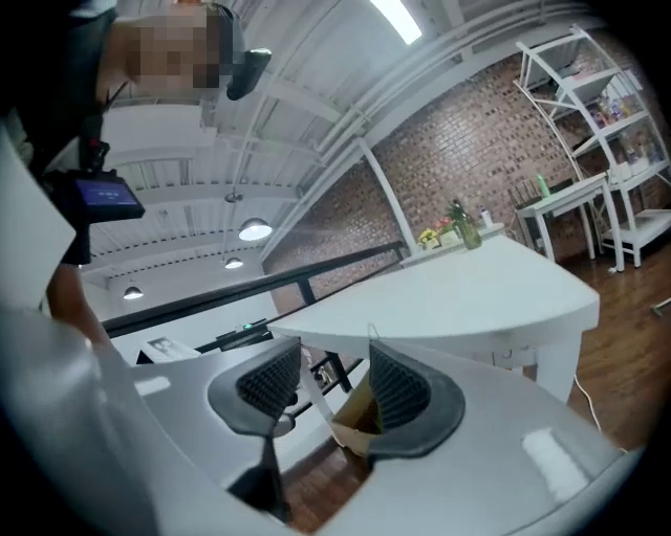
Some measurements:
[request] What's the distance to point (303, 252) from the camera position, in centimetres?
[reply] 321.5 centimetres.
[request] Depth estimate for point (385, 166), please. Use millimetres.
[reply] 1584 millimetres.
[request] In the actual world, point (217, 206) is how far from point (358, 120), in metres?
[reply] 2.594 metres.
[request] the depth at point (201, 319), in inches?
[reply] 130.3 inches.
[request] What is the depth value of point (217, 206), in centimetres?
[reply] 236.0 centimetres.
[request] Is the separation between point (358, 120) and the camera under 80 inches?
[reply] Yes.
